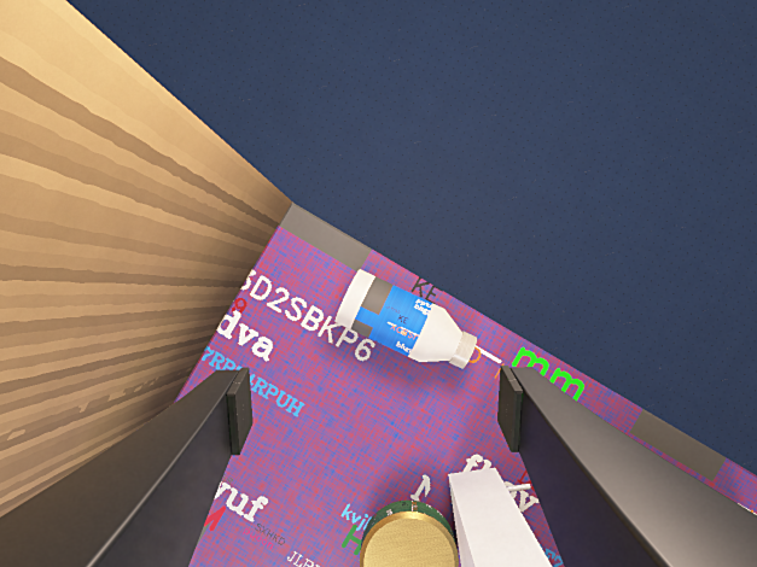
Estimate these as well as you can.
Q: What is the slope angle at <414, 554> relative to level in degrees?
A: approximately 0°
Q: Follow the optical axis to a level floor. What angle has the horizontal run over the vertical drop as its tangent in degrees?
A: approximately 2°
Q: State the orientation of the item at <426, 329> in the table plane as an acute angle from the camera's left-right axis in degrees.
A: approximately 25°
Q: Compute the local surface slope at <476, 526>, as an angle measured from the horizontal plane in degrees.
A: approximately 90°
